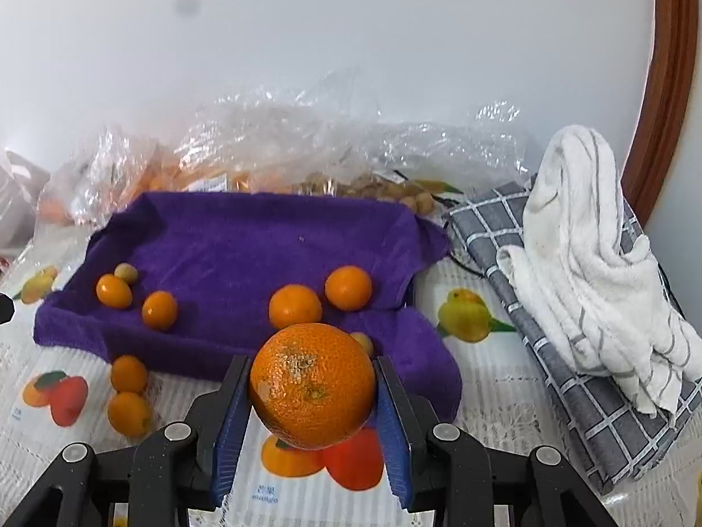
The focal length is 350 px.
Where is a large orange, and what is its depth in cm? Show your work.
Position in the image: (312, 375)
Opposite edges: (260, 417), (364, 352)
Span in the image = sqrt((364 - 260)**2 + (417 - 352)**2) = 123 px
Actual span ~ 3.8 cm
Depth = focal length * actual span / span in the image = 350 * 3.8 / 123 = 10.8 cm
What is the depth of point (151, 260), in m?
0.363
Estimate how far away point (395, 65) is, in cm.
37.2
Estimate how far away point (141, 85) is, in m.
0.423
